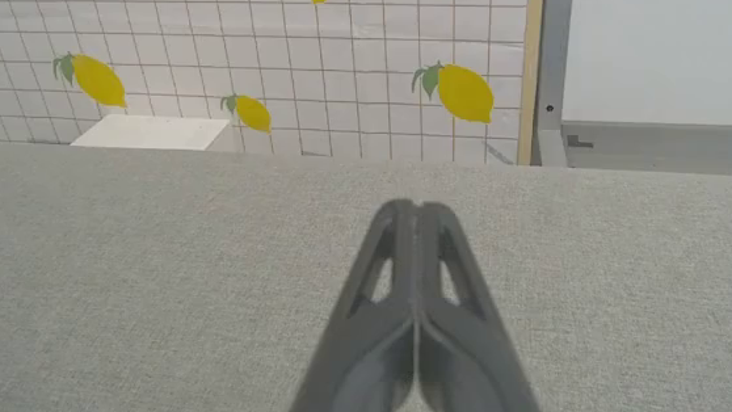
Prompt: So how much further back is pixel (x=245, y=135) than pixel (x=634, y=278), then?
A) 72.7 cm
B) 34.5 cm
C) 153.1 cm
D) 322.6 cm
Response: A) 72.7 cm

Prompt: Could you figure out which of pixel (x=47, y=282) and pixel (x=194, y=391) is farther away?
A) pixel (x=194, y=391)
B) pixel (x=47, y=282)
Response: B) pixel (x=47, y=282)

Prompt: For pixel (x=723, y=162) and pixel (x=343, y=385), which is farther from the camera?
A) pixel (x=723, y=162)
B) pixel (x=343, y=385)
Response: A) pixel (x=723, y=162)

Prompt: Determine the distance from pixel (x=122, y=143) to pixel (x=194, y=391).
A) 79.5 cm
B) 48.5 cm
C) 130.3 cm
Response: A) 79.5 cm

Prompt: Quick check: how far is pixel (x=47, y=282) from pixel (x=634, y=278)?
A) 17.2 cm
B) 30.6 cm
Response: B) 30.6 cm

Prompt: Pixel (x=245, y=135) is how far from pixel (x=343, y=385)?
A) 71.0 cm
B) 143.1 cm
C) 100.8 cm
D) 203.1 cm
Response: C) 100.8 cm

